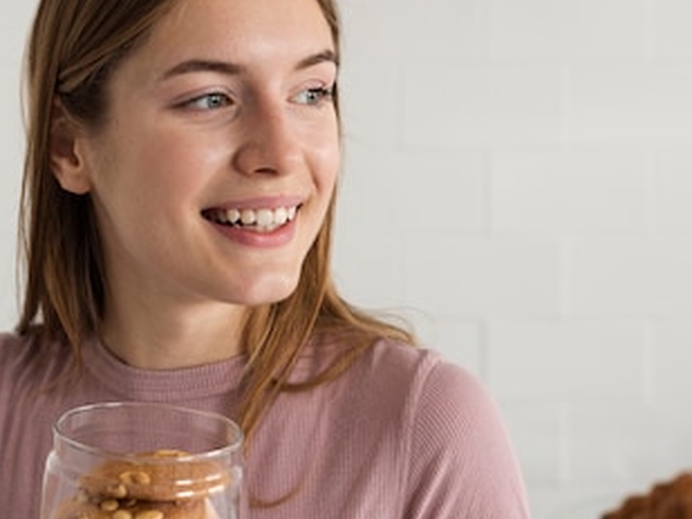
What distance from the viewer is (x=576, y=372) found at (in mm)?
2155

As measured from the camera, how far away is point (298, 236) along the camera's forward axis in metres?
1.13

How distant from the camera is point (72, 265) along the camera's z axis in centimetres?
134

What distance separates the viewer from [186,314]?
1.26 m

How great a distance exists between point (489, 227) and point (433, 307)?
0.13 metres

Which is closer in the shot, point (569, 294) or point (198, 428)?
point (198, 428)

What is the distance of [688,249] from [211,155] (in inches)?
45.1

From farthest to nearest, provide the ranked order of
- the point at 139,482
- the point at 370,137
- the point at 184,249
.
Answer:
the point at 370,137 > the point at 184,249 > the point at 139,482

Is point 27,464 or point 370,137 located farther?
point 370,137

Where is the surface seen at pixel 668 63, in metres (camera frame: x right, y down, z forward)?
(0.41, -0.25, 2.11)

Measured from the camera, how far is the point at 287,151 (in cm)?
111

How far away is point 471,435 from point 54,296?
0.37 meters

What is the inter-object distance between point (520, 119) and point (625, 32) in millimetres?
171

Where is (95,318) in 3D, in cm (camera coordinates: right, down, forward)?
(-20, 5, 133)

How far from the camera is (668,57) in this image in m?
2.11

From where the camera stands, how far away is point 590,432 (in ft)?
7.10

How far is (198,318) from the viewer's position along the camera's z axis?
4.13 ft

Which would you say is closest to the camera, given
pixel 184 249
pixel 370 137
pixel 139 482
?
pixel 139 482

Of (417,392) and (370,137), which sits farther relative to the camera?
(370,137)

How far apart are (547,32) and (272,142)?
1.06 metres

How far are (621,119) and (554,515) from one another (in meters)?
0.51

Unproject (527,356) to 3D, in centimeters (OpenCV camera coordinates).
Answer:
(24, 13, 215)

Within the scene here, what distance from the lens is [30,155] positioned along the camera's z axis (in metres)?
1.26
